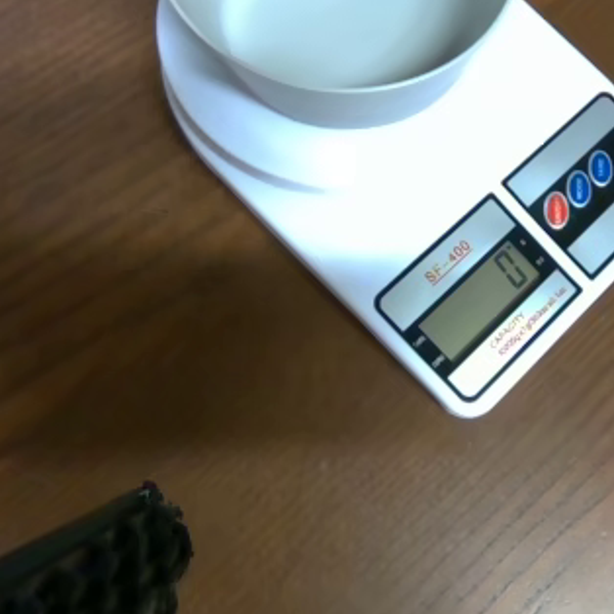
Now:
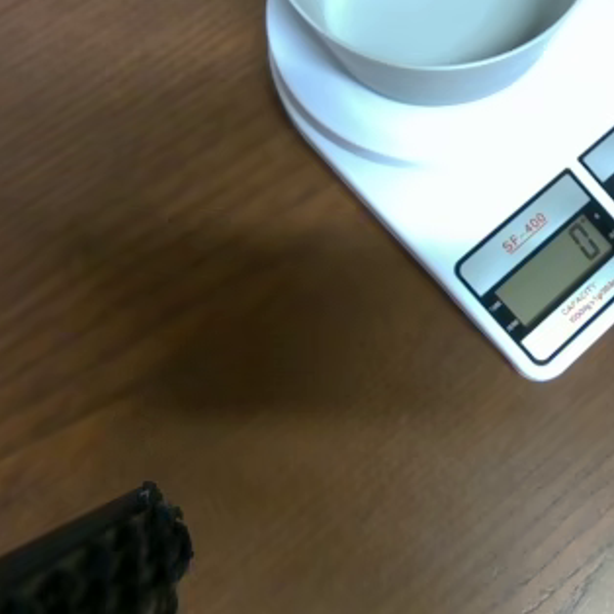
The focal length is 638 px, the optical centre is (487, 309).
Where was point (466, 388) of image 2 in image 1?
[390, 428]
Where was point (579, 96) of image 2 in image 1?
[501, 118]
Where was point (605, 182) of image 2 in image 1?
[530, 207]
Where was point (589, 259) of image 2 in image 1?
[516, 287]
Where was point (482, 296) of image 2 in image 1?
[404, 330]
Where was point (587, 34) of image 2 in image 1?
[505, 51]
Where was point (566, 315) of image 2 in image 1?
[494, 348]
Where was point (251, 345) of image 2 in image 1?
[148, 392]
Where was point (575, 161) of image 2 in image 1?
[499, 185]
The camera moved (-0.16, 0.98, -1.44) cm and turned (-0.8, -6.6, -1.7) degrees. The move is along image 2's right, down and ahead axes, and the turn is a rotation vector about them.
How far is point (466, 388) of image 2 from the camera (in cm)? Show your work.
Same point in image 1: (390, 428)
Lens distortion: small
Corrected for the turn = (390, 428) rotated by (0.8, 6.6, 1.7) degrees = (461, 416)
Disparity in y = 416 - 388 = 28 px
Pixels from centre = 416 - 309 = 107 px
Depth = (focal length · move down - pixels from centre · move ahead) / disparity = (638 · 0.98 - 107 · (-1.44)) / 28 = (625.24 - (-154.08)) / 28 = 779.32 / 28 = 27.8 cm
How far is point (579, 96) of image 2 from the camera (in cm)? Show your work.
Same point in image 1: (501, 118)
Lens distortion: small
Corrected for the turn = (501, 118) rotated by (0.8, 6.6, 1.7) degrees = (581, 108)
Disparity in y = 108 - 96 = 12 px
Pixels from centre = 108 - 309 = -201 px
Depth = (focal length · move down - pixels from centre · move ahead) / disparity = (638 · 0.98 - (-201) · (-1.44)) / 12 = (625.24 - 289.44) / 12 = 335.8 / 12 = 28.0 cm
